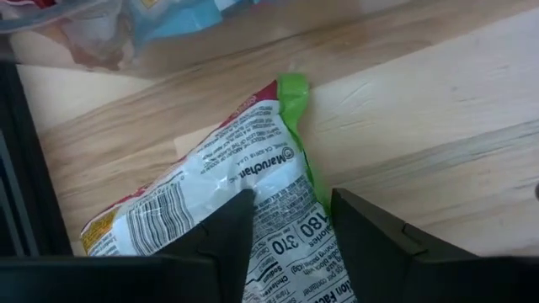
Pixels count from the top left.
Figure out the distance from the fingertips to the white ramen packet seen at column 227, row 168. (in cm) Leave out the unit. 3.0
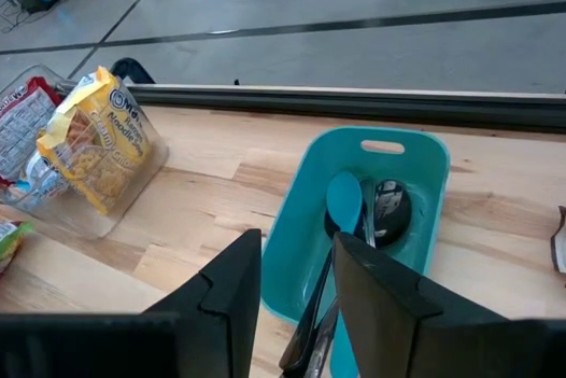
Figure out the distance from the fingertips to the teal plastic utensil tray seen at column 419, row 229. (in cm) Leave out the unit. 19.3
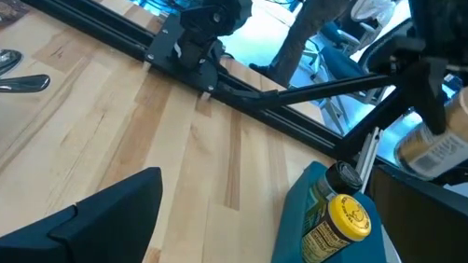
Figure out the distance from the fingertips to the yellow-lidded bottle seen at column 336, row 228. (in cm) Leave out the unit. 22.7
